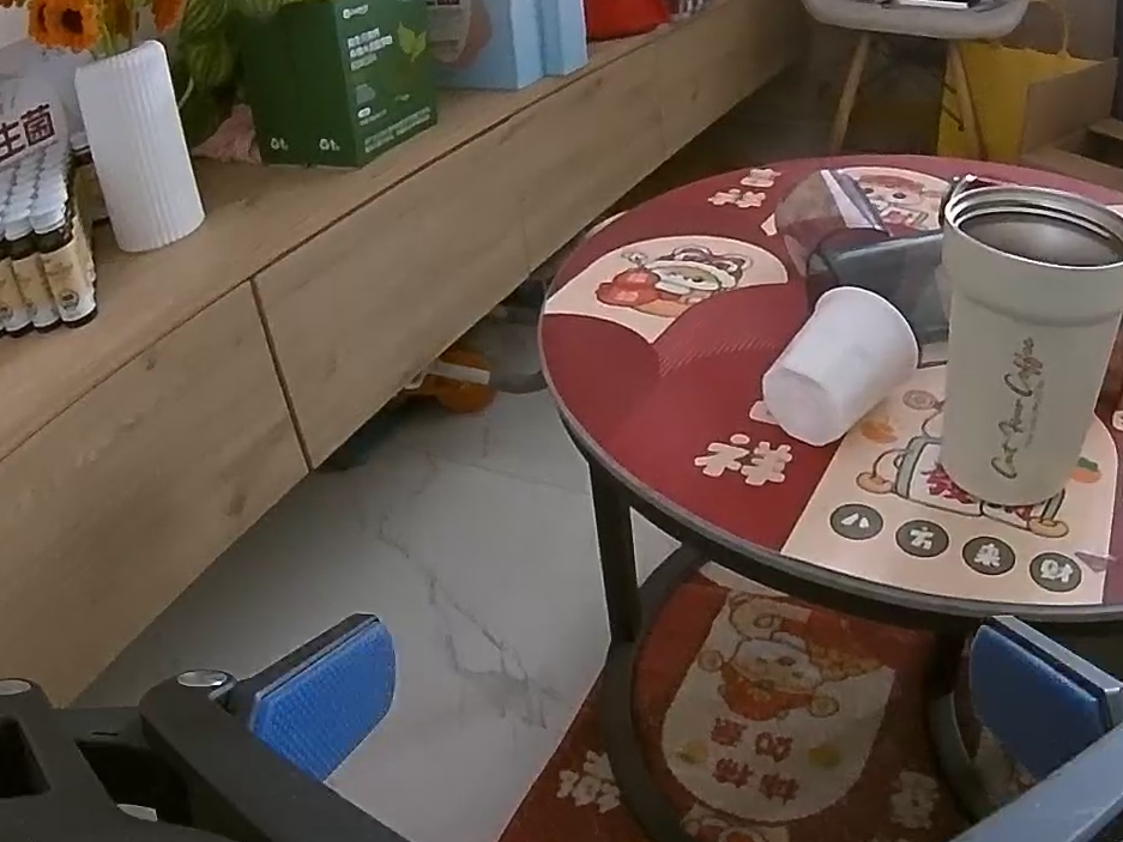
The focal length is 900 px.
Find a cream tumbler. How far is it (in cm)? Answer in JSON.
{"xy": [1042, 267], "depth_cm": 33.6}
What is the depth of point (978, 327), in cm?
37.4
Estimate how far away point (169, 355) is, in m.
0.672
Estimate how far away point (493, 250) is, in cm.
110.9
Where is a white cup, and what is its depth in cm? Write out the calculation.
Pixel: (856, 349)
Endpoints: (777, 423), (894, 307)
Size in the image = sqrt((894 - 777)^2 + (423 - 307)^2) = 165 px
Real size: about 8.8 cm
Depth = focal length * real size / size in the image = 900 * 8.8 / 165 = 48.0 cm
